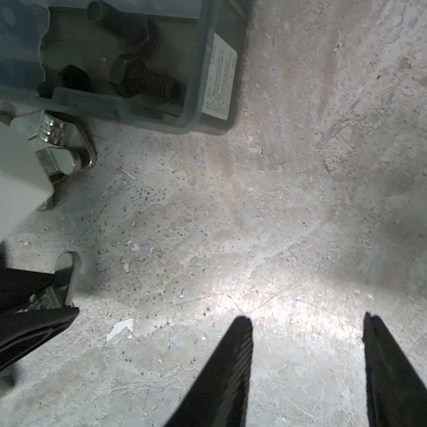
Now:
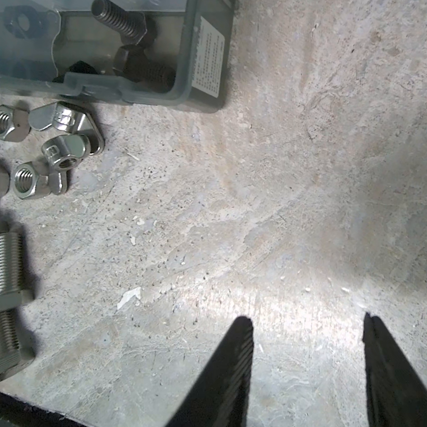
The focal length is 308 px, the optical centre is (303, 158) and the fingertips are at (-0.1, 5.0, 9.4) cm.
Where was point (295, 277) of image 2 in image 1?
[304, 321]
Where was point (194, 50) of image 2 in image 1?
[205, 72]
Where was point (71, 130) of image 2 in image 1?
[60, 144]
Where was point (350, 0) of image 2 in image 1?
[378, 20]
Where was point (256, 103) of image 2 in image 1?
[269, 126]
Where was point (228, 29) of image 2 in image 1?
[240, 43]
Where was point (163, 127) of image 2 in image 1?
[163, 145]
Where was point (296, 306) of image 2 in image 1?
[304, 353]
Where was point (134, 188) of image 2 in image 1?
[129, 209]
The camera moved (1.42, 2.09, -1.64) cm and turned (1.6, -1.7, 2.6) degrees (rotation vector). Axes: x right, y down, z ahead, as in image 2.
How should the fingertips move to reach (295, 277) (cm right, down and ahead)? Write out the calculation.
Match in image 1: (304, 321)
Lens distortion: small
Without the rotation = (304, 321) rotated by (-1.6, 1.7, -2.6) degrees = (321, 332)
Disparity in y = 332 - 277 = 55 px
Pixels from centre = 332 - 158 = 174 px
Depth = (focal length · move down - pixels from centre · move ahead) / disparity = (308 · 2.09 - 174 · (-1.64)) / 55 = (643.72 - (-285.36)) / 55 = 929.08 / 55 = 16.9 cm
Right of the camera ≈ -0.5 cm
Down from the camera ≈ 6.1 cm
From the fingertips = (right, down, depth) - fingertips = (-0.5, 6.1, 16.9) - (-0.1, 5.0, 9.4) = (-0.4, 1.1, 7.5) cm
Between the fingers? no
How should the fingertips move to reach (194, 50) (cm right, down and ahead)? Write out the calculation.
Match in image 1: (205, 72)
Lens distortion: small
Without the rotation = (205, 72) rotated by (-1.6, 1.7, -2.6) degrees = (212, 86)
Disparity in y = 86 - 50 = 36 px
Pixels from centre = 86 - 158 = -72 px
Depth = (focal length · move down - pixels from centre · move ahead) / disparity = (308 · 2.09 - (-72) · (-1.64)) / 36 = (643.72 - 118.08) / 36 = 525.64 / 36 = 14.6 cm
Right of the camera ≈ -5.2 cm
Down from the camera ≈ -4.8 cm
From the fingertips = (right, down, depth) - fingertips = (-5.2, -4.8, 14.6) - (-0.1, 5.0, 9.4) = (-5.1, -9.8, 5.2) cm
Between the fingers? no
